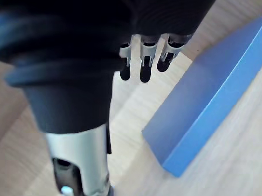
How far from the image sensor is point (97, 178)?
0.07m

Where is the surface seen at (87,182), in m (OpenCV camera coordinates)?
(-0.023, 0.045, 0.066)

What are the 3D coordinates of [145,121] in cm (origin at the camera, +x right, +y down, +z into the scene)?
(5.0, 8.3, 45.6)

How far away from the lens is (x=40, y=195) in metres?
0.38

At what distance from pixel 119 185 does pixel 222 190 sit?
33.6 centimetres

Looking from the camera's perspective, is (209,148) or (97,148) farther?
(209,148)

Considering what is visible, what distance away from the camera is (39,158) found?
377mm

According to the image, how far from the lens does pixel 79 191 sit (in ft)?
0.22

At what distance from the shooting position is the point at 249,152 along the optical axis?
16.5cm

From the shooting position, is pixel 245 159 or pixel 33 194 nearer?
pixel 245 159

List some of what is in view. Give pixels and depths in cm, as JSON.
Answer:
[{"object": "blue folder", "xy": [210, 103], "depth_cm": 23.1}]

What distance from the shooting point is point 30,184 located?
0.37 metres

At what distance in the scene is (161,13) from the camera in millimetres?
66

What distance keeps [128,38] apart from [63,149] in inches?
2.55

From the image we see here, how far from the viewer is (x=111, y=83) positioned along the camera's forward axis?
2.62 inches

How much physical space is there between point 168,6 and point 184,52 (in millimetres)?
446

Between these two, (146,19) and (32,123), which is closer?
(146,19)

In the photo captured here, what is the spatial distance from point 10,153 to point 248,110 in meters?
0.58
